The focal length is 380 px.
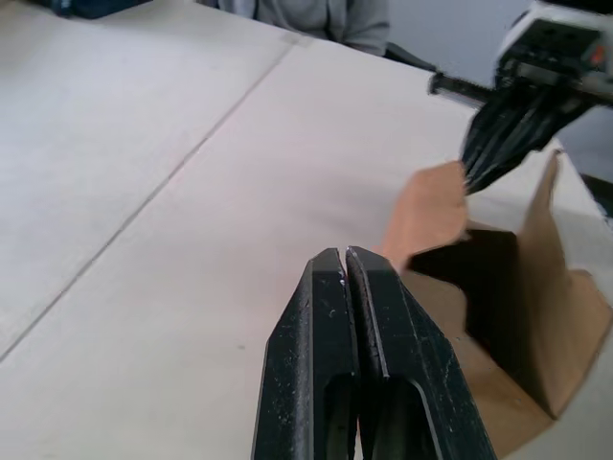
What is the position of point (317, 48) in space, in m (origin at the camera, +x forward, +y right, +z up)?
(0.562, 0.016, 0.271)

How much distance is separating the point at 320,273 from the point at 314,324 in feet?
0.05

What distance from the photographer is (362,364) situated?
6.3 centimetres

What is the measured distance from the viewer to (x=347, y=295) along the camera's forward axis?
0.07 m

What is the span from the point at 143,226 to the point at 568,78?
255 millimetres

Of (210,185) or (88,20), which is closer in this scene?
(210,185)

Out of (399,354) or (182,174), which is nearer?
(399,354)

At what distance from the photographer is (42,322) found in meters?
0.18

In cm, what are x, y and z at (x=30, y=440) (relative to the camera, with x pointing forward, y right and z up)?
(14.6, -10.8, -8.3)

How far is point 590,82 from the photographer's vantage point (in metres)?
0.18

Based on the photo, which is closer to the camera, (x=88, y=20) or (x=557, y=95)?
(x=557, y=95)

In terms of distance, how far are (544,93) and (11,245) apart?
0.31 metres

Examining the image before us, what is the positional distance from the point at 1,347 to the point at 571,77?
12.00 inches

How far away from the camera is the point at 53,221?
0.755 ft

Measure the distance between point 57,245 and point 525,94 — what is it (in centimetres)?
27.7

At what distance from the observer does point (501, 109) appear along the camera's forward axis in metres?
0.20

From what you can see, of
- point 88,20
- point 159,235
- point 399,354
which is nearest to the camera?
point 399,354

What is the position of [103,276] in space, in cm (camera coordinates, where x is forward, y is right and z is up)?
(21.1, -11.4, -2.6)

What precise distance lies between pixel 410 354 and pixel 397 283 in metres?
0.02

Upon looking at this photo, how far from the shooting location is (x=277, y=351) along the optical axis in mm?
63

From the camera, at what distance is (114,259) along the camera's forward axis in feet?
0.72

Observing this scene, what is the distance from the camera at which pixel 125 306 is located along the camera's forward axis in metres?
0.20

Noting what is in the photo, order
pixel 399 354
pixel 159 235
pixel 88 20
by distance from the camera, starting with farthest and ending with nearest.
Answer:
pixel 88 20
pixel 159 235
pixel 399 354
